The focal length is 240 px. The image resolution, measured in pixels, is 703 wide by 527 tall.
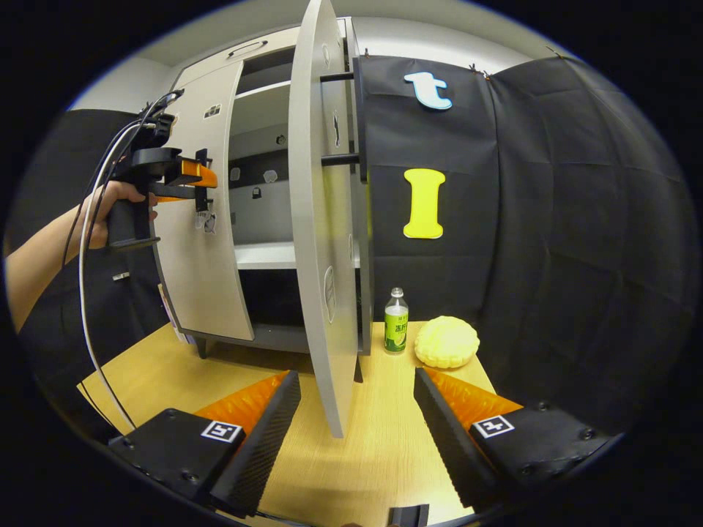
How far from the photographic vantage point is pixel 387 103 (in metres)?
0.518

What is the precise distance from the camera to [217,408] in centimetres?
7.8

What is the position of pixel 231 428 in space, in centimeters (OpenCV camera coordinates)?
(-4.7, 7.2, 5.9)

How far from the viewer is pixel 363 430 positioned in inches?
12.43

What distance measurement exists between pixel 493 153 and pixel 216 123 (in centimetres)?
74.3

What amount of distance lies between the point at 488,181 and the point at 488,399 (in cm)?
71.8

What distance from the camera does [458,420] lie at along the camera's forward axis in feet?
0.231

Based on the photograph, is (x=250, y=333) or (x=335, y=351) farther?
(x=250, y=333)

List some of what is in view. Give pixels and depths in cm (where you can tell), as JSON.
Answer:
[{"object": "light wooden table", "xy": [381, 439], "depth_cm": 29.1}, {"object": "pale grey wall", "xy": [439, 32]}]

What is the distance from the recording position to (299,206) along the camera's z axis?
13.0cm

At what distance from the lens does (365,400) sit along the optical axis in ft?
1.302

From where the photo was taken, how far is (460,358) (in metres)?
0.431

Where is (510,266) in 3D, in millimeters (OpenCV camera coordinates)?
(559, 6, 687)

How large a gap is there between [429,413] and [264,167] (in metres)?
0.707

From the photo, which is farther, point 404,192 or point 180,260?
point 404,192

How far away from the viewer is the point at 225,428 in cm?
5.8

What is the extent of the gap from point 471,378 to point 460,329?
0.135 metres

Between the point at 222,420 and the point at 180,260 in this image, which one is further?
the point at 180,260
